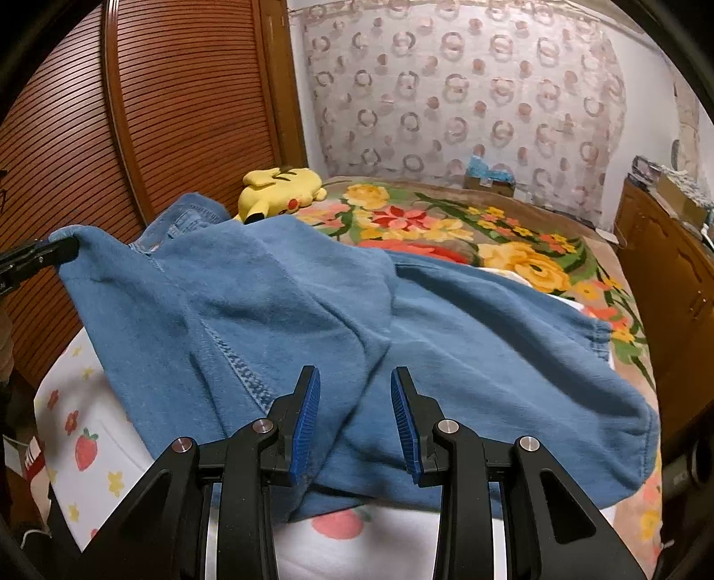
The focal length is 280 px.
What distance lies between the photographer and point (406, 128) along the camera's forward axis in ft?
5.286

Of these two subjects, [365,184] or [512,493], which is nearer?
[512,493]

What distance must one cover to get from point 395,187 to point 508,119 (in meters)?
0.965

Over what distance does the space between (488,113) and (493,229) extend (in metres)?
1.044

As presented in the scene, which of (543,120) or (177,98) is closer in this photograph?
(177,98)

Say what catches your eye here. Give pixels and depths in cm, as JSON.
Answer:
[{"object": "slatted wooden wall", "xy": [156, 112], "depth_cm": 61.8}, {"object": "yellow plush toy", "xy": [281, 190], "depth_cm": 103.4}]

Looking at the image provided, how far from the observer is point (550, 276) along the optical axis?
713mm

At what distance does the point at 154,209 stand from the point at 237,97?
607mm

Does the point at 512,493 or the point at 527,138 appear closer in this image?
the point at 512,493

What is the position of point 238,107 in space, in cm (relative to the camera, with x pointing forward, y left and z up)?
(94.2, 49.9, 83.1)

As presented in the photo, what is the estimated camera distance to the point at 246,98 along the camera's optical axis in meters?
0.957

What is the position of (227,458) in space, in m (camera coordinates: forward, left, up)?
(0.064, 0.035, -0.042)

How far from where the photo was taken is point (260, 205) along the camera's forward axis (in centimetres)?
94.7

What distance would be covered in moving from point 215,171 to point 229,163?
8.6 cm

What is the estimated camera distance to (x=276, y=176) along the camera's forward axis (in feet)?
3.587

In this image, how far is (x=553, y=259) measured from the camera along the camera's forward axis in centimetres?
77.8

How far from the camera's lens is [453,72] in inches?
49.68

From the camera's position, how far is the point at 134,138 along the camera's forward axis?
1.916 feet
